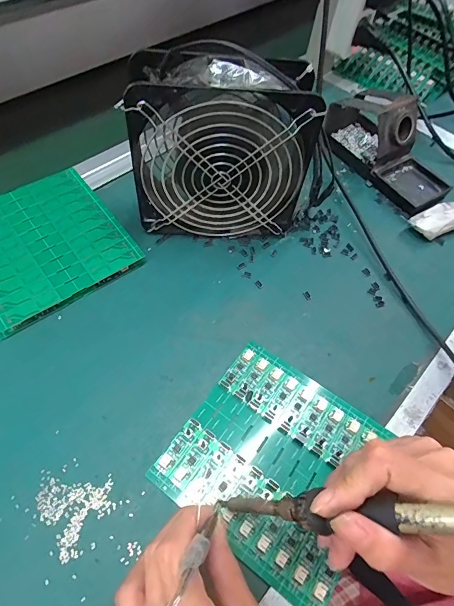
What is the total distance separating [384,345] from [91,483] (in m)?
0.26

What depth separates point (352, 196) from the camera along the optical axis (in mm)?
431

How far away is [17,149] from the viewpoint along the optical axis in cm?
52.3

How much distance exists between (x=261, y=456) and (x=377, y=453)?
0.11 meters

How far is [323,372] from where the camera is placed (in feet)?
1.04

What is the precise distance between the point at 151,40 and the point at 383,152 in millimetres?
528

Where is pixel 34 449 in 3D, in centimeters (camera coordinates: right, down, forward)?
(-13.9, 10.5, 26.8)

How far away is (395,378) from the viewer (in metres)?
0.32

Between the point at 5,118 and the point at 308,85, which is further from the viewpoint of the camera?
the point at 5,118

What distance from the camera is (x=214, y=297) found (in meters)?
0.35

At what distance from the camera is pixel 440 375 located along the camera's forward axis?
32.0 centimetres

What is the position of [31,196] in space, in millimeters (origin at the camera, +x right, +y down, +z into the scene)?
(-194, -106, 370)

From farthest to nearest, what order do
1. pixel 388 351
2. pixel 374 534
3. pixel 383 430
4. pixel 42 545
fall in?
pixel 388 351 > pixel 383 430 > pixel 42 545 > pixel 374 534

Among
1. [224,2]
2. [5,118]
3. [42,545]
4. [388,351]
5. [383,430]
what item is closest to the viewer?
[42,545]

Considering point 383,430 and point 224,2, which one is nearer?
point 383,430

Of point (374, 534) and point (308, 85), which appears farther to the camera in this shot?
point (308, 85)

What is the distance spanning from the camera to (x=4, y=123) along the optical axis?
1.633 ft

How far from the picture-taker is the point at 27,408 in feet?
0.93

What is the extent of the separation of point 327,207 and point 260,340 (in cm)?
18.8

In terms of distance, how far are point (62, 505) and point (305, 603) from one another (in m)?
0.17

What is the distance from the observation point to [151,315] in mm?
332

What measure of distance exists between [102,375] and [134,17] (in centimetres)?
68.4

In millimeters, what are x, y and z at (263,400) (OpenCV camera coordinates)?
(29, 78, 299)
